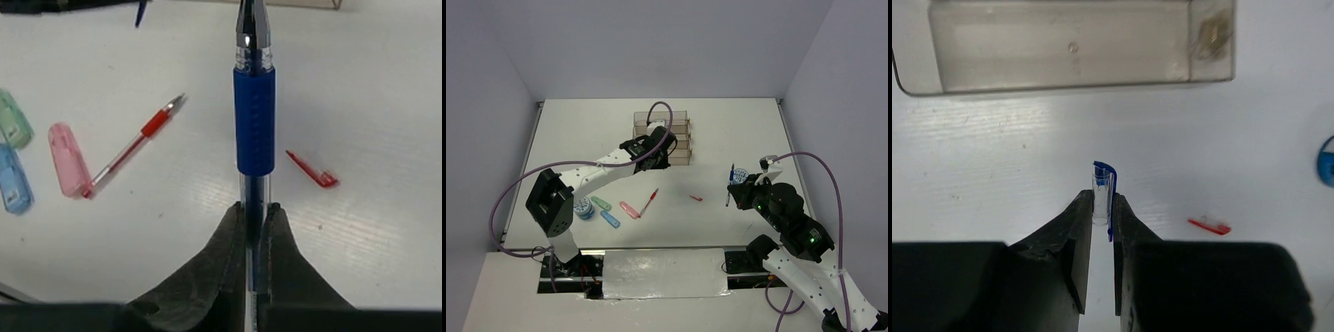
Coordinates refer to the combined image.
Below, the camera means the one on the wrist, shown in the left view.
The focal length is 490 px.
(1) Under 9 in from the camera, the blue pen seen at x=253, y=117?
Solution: yes
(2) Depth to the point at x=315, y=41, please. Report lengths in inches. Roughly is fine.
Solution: 16
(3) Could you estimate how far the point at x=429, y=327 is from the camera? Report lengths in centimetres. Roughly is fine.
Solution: 3
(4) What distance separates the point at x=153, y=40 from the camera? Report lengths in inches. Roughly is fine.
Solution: 20
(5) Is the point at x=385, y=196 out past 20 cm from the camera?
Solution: yes
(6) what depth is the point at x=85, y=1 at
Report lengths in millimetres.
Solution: 317
